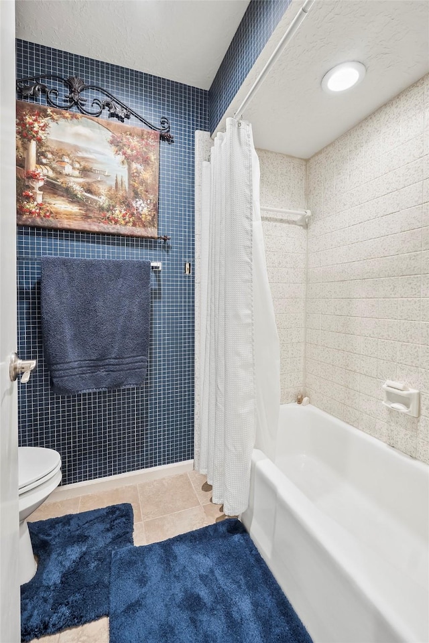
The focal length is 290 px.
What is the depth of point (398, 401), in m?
1.40
